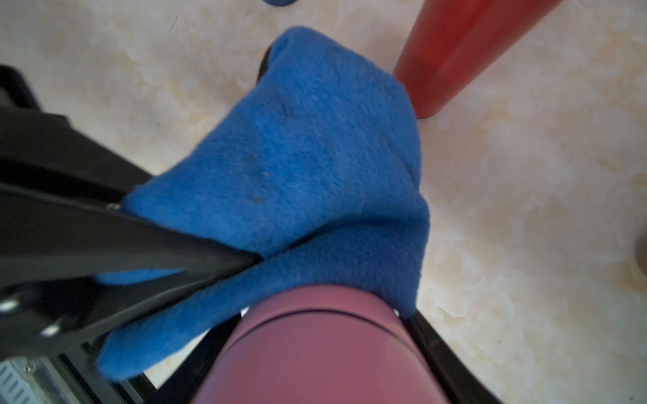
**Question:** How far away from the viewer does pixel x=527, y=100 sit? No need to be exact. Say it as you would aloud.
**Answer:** Twenty-six centimetres

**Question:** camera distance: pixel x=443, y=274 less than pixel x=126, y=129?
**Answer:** Yes

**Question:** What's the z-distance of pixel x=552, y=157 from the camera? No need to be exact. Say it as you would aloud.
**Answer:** Twenty-five centimetres

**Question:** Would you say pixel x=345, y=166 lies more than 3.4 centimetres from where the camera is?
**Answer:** Yes

